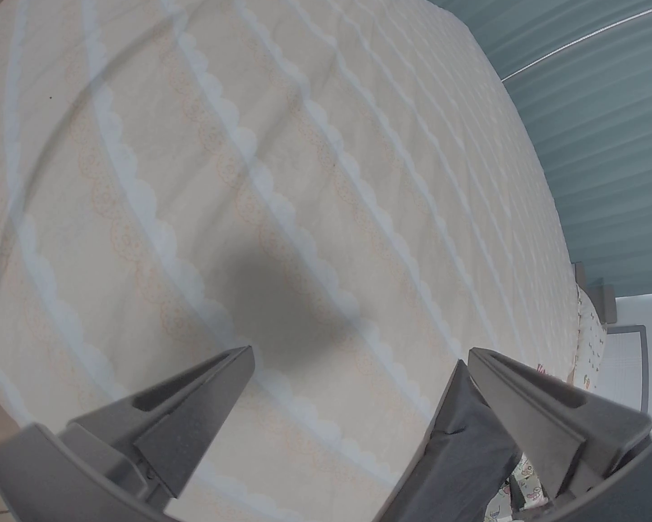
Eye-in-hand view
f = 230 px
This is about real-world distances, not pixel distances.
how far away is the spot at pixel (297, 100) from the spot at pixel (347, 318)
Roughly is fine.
18 centimeters
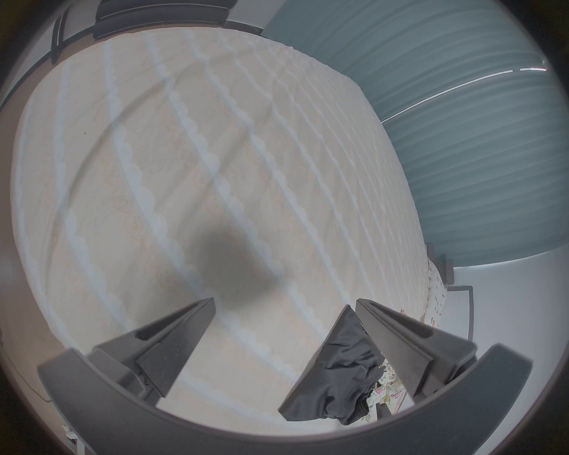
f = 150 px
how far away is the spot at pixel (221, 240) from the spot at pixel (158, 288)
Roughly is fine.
7 centimeters
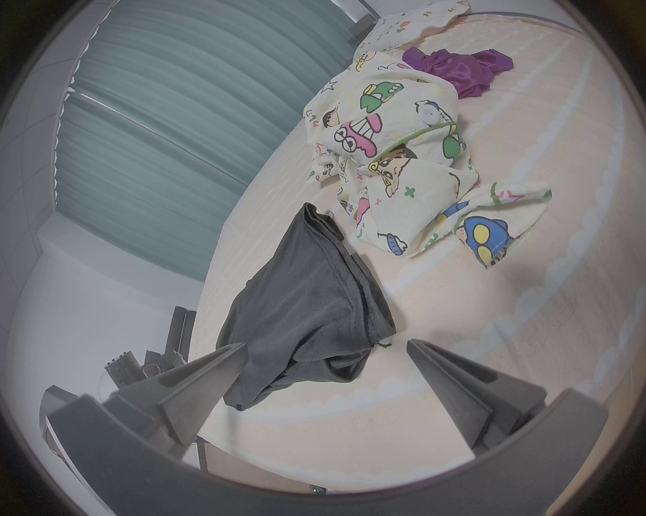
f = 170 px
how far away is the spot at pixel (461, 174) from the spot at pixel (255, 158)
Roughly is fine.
165 centimeters
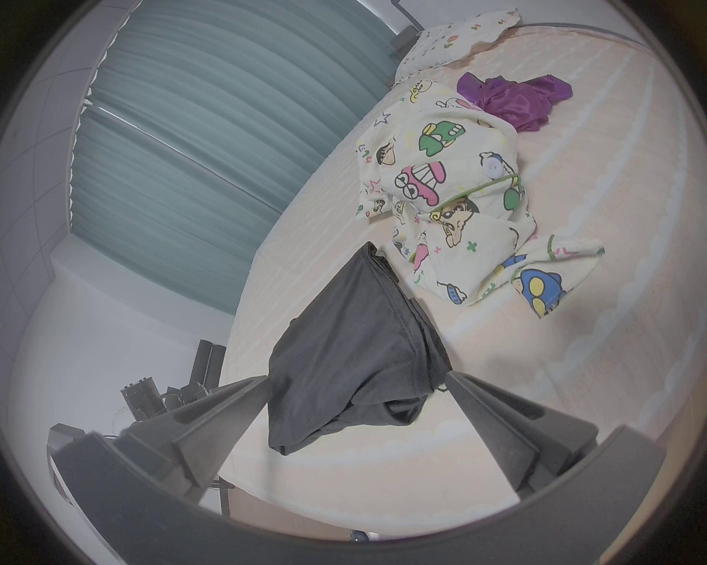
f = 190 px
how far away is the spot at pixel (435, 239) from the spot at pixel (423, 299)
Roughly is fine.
7 centimeters
